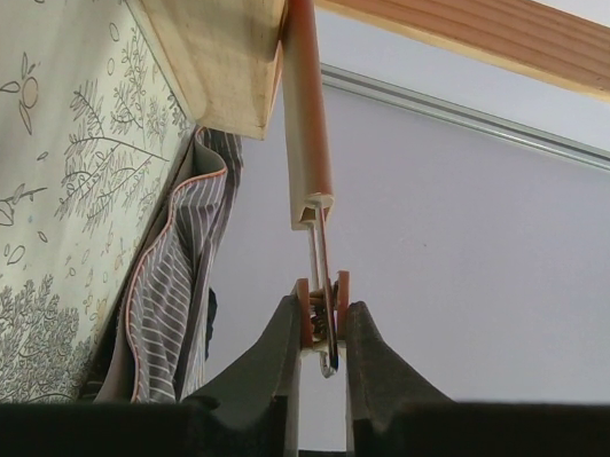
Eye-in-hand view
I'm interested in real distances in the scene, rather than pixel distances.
The spot at pixel (x=420, y=123) and the spot at pixel (x=302, y=205) sit about 83 cm from each other.
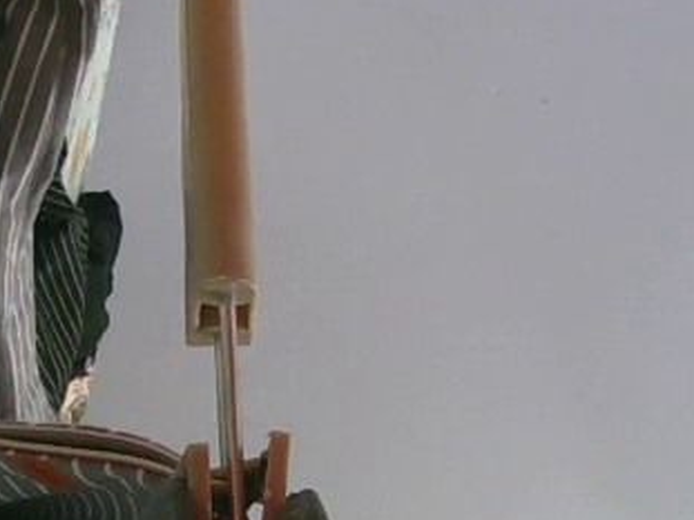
The spot at pixel (x=30, y=286) and the spot at pixel (x=119, y=376) sit about 55 cm from each other.
